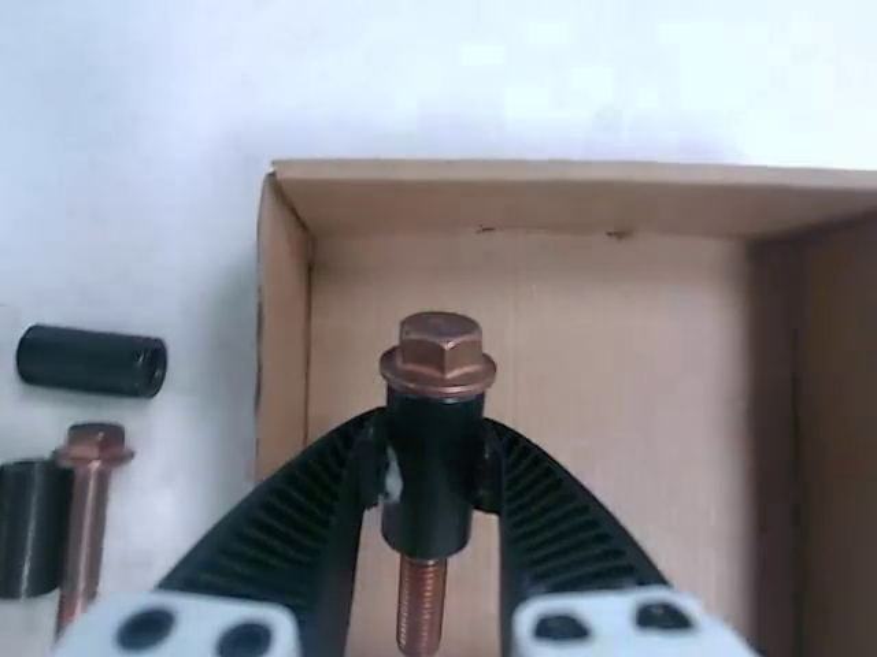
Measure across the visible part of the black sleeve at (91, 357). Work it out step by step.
Actual span ≈ 1.7 cm
Edges: (87, 393), (95, 332)
Span in pixels = √((95 − 87)² + (393 − 332)²) = 62 px
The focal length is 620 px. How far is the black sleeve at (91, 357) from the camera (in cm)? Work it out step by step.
Depth = focal length × actual span ÷ span in pixels = 620 × 1.7 ÷ 62 = 17.0 cm
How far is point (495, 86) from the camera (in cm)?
19.1
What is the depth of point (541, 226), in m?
0.183
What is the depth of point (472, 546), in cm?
18.5
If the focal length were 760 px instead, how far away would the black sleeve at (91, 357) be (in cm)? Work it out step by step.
Depth = focal length × actual span ÷ span in pixels = 760 × 1.7 ÷ 62 = 20.8 cm
